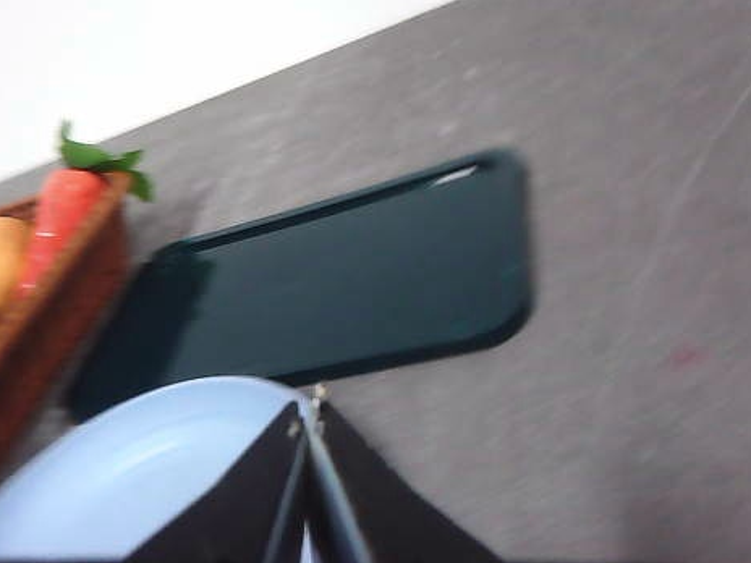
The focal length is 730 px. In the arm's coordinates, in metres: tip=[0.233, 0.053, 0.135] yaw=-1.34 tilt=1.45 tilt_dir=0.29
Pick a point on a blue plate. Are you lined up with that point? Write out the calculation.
Blue plate: pixel (133, 476)
Where the gripper would land, going straight down: below the picture
Gap right in the picture ≈ -0.141 m
Gap up in the picture ≈ 0.164 m
Picture right, in the arm's axes = (cos(yaw), sin(yaw)) = (cos(-1.34), sin(-1.34)) = (0.229, -0.973)
Picture up, in the arm's axes = (-sin(yaw), cos(yaw)) = (0.973, 0.229)
Move = gap right * picture right + gap up * picture up = -0.141 * (0.229, -0.973) + 0.164 * (0.973, 0.229) = (0.127, 0.175) m
Goal = tip + move = (0.233, 0.053) + (0.127, 0.175) = (0.360, 0.228) m
Length of the move = sqrt(0.127^2 + 0.175^2) = 0.216 m
Lined up (within 0.02 m)? 0.216 >= 0.02, so no
